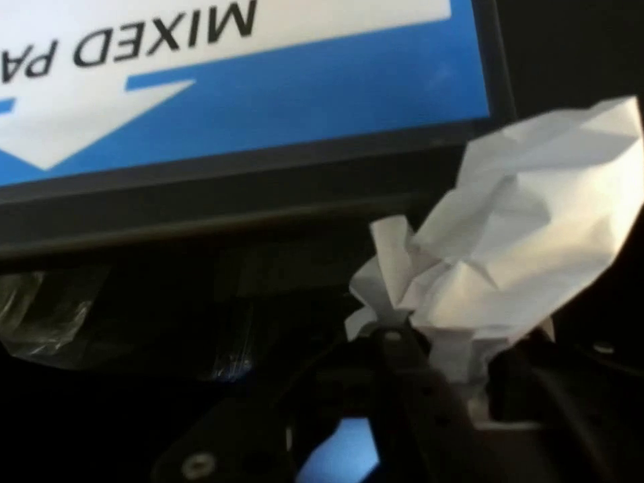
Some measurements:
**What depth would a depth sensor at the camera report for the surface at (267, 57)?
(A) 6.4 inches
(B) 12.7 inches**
(A)

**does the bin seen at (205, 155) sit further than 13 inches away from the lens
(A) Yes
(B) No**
(B)

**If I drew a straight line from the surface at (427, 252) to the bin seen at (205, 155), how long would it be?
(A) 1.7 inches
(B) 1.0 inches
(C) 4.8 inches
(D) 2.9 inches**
(D)

